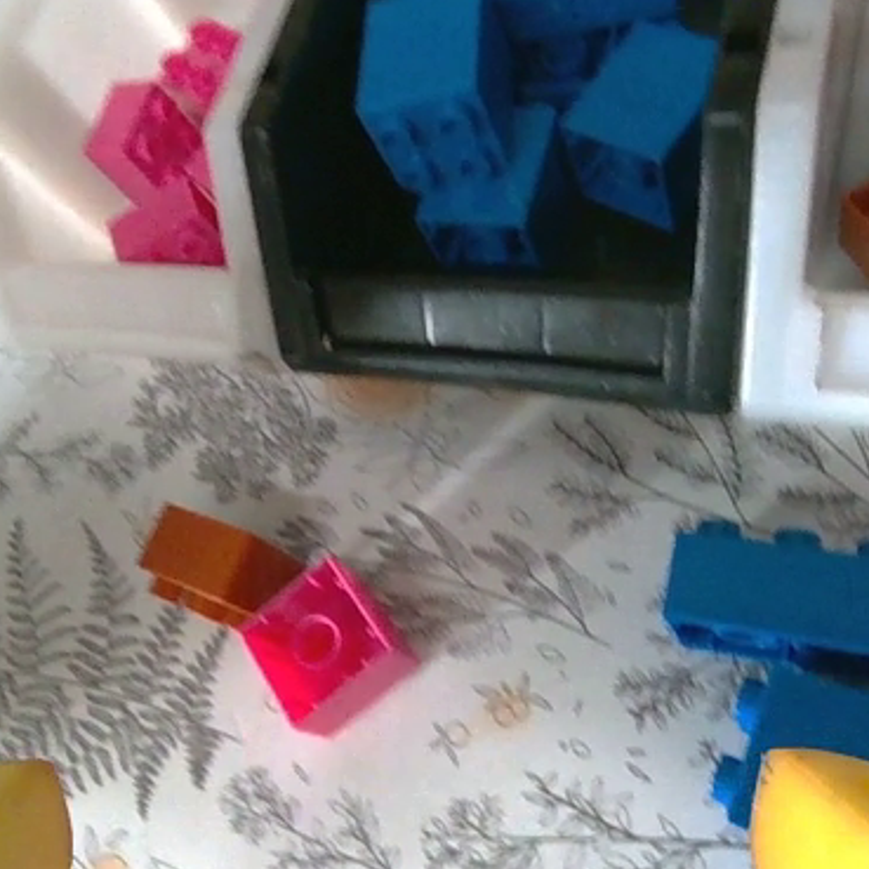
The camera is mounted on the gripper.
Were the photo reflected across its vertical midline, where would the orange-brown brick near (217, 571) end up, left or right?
right
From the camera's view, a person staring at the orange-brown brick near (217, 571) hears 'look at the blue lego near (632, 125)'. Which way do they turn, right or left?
right
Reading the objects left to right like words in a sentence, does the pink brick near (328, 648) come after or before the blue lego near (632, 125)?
before
